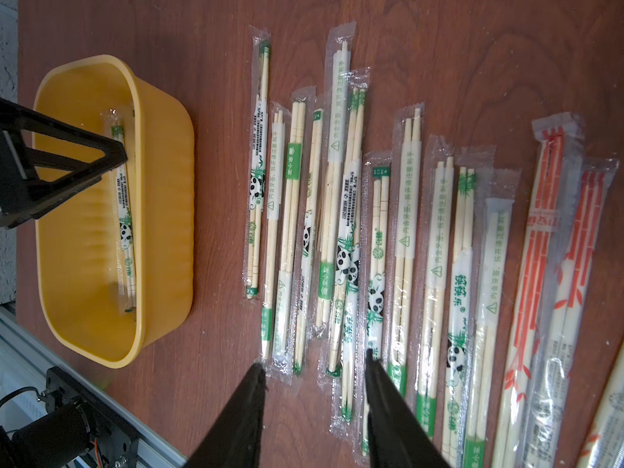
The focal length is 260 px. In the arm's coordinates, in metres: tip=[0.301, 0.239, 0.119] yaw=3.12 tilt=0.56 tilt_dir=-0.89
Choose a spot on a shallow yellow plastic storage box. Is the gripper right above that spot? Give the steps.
Shallow yellow plastic storage box: at (94, 85)
Going straight down, the gripper lands at: (375, 300)
Error right in the image ≈ -0.265 m
Error up in the image ≈ 0.173 m
Image right, in the arm's axes = (cos(yaw), sin(yaw)) = (cos(3.12), sin(3.12)) = (-1.000, 0.022)
Image up, in the arm's axes = (-sin(yaw), cos(yaw)) = (-0.022, -1.000)
Move = error right * image right + error up * image up = -0.265 * (-1.000, 0.022) + 0.173 * (-0.022, -1.000) = (0.261, -0.179) m
Target = tip + move = (0.301, 0.239) + (0.261, -0.179) = (0.562, 0.060) m
Length of the move = sqrt(0.261^2 + (-0.179)^2) = 0.316 m
Lined up (within 0.02 m)? 0.316 >= 0.02, so no
